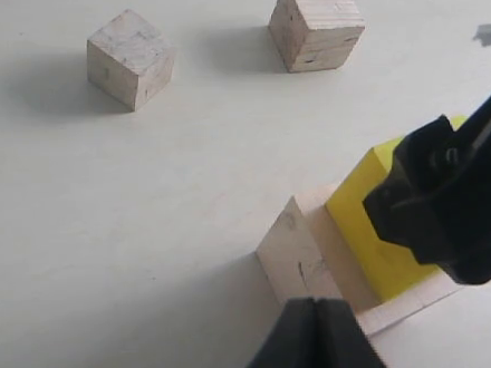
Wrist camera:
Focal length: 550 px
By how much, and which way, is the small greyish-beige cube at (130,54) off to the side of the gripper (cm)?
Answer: Left 11.7 cm
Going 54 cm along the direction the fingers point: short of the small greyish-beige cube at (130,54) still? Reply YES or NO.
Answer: NO
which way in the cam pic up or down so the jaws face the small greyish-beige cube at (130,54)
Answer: Up
